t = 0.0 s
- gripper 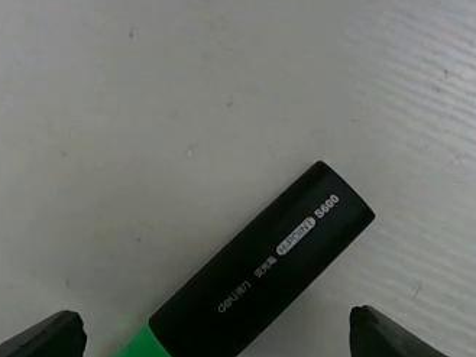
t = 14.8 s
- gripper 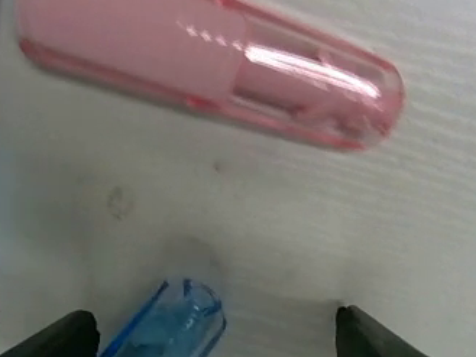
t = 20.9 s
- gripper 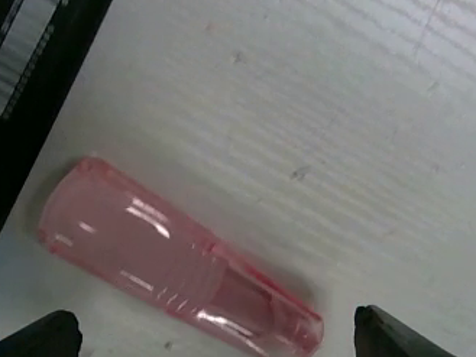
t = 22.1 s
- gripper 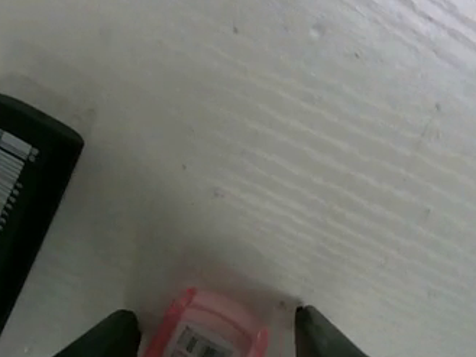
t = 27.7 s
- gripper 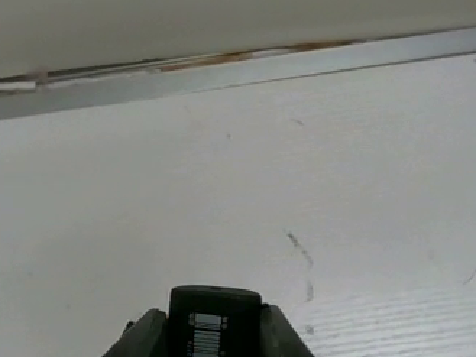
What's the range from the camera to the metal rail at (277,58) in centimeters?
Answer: 41.3 centimetres.
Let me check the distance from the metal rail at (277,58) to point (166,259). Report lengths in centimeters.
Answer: 17.2 centimetres.
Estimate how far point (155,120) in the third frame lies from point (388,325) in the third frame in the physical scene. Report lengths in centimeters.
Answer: 7.7 centimetres.
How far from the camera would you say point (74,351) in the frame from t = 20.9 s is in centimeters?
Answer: 14.0 centimetres.
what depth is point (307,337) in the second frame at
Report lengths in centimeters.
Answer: 15.2 centimetres.
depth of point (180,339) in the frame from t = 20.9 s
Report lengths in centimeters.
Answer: 16.7 centimetres.
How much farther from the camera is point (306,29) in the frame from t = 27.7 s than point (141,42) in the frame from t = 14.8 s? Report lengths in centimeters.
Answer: 29.4 centimetres.
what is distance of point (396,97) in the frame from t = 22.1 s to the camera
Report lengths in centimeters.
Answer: 13.7 centimetres.
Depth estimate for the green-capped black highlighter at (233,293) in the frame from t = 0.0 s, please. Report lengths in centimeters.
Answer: 16.8 centimetres.
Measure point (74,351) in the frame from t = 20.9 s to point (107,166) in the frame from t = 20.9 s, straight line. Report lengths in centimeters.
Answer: 4.8 centimetres.
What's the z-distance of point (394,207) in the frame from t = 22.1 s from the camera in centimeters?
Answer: 14.3 centimetres.
